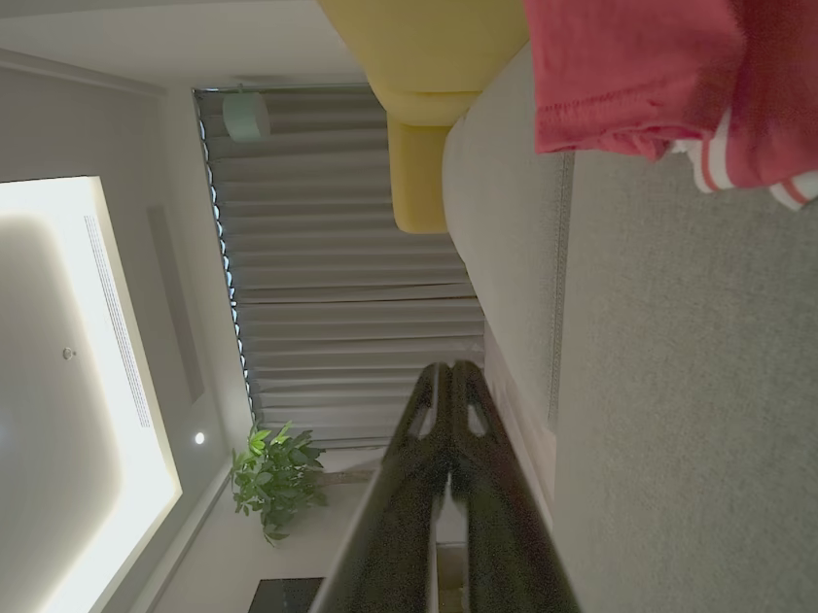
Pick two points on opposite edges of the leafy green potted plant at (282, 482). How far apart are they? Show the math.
True size: about 61.8 cm
Endpoints: (232, 486), (322, 479)
Size in pixels = sqrt((322 - 232)^2 + (486 - 479)^2) = 90 px
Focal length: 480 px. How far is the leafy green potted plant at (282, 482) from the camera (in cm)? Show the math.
Distance = focal length * true size / size in pixels = 480 * 61.8 / 90 = 329.6 cm
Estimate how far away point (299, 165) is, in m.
3.408
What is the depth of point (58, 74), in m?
2.204
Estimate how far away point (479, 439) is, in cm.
7.9
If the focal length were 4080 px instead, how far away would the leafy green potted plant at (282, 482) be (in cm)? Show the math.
Distance = focal length * true size / size in pixels = 4080 * 61.8 / 90 = 2801.6 cm
